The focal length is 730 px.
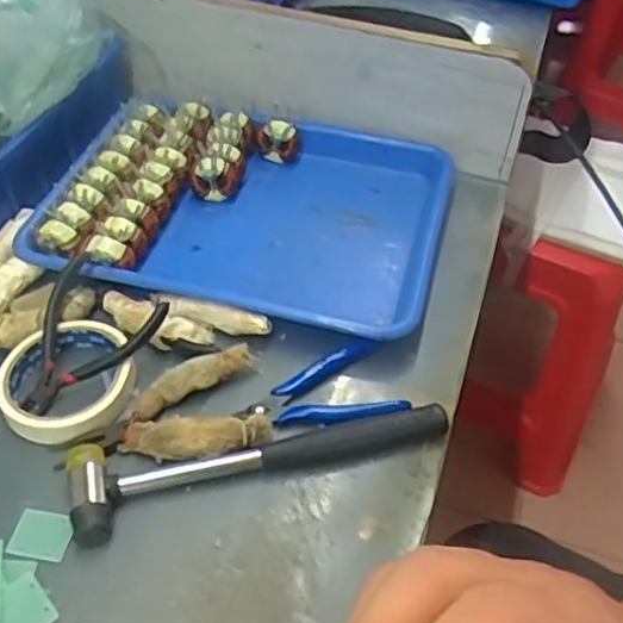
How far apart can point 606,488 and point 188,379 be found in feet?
4.007

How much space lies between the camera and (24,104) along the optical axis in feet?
1.994

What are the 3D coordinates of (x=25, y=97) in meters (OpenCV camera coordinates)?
(-0.237, -0.178, 0.604)

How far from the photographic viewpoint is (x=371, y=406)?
19.75 inches

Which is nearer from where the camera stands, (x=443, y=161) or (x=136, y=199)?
(x=136, y=199)

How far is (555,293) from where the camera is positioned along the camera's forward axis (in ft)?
3.478

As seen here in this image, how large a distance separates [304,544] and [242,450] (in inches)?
2.84

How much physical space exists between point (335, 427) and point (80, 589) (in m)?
0.186

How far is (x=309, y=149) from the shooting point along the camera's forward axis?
70.2cm

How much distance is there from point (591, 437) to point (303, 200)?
3.584 ft

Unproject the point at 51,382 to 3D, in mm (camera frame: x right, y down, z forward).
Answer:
(-179, 49, 502)

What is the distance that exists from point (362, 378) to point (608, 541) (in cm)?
108.6

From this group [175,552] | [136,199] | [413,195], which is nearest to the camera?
[175,552]

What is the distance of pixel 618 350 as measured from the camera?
1.582 meters

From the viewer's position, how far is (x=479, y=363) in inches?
64.87

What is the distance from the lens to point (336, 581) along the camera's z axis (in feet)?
1.440

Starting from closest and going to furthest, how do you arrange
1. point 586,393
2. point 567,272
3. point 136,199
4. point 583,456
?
point 136,199
point 567,272
point 586,393
point 583,456

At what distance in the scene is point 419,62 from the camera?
2.115 feet

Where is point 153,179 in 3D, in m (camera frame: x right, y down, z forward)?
(-0.136, -0.114, 0.626)

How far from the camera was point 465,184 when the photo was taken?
69.4 cm

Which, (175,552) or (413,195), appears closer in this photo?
(175,552)

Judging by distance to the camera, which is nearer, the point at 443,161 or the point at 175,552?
the point at 175,552

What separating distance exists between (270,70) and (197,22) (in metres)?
0.082
